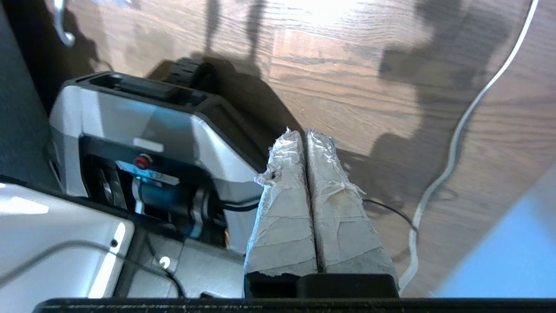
1. which is deeper the spot at pixel column 160, row 83 or the spot at pixel column 185, row 45
spot at pixel column 185, row 45
2. In terms of depth, which comes first from the camera: the spot at pixel column 488, row 251 or the spot at pixel column 247, row 150?
spot at pixel column 247, row 150
3. Taking 30 centimeters as the threshold, is the spot at pixel column 420, row 179 beyond it from the camera?
Yes
4. What depth does the camera see the spot at pixel column 250, row 69 at? (in cm) No need to be exact.
64
5. what is distance of the spot at pixel column 160, row 112 to the camera
(in cm) No need to be exact.
43
